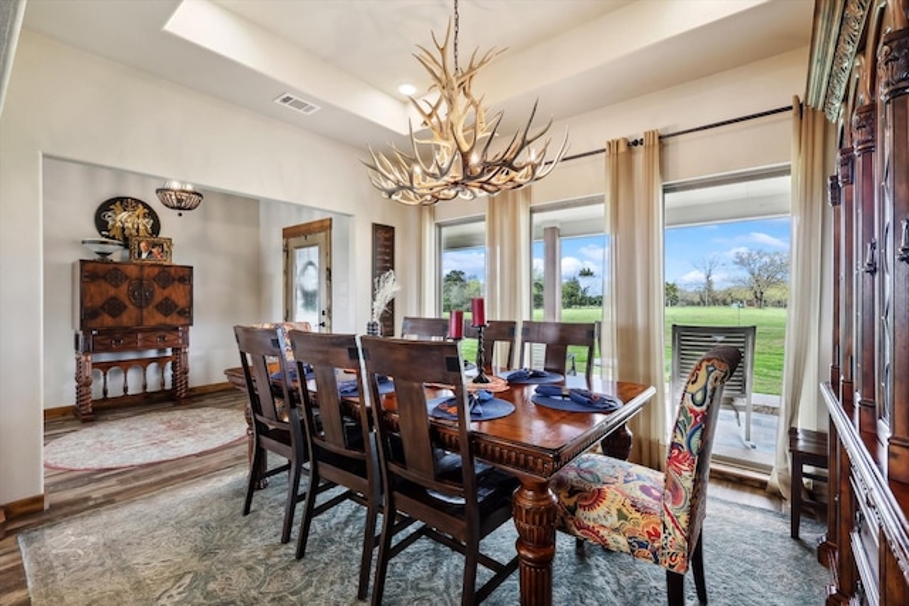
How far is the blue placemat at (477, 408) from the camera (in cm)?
175.2
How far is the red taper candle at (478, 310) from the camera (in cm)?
216.6
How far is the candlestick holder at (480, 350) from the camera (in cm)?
228.9
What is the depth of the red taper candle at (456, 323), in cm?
213.9
